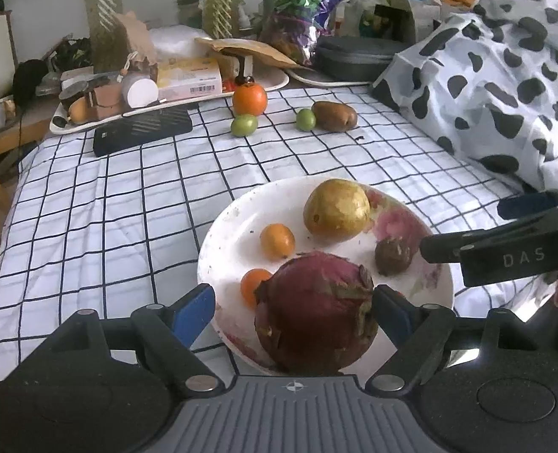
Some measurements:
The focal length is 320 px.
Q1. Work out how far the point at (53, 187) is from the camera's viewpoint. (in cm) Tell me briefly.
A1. The depth is 32.8 centimeters.

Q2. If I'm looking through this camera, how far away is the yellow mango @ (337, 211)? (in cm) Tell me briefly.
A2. Somewhere near 24.7 centimeters.

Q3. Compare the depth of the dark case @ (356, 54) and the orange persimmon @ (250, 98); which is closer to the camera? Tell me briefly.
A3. Going with the orange persimmon.

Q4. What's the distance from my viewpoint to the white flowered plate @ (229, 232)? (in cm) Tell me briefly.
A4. Around 26.6 centimeters.

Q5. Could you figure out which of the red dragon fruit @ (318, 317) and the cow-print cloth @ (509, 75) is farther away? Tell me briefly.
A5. The cow-print cloth is more distant.

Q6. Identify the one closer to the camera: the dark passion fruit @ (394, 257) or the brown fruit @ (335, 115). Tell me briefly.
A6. The dark passion fruit is nearer the lens.

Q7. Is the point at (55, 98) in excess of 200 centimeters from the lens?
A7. No

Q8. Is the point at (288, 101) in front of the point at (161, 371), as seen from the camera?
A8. No

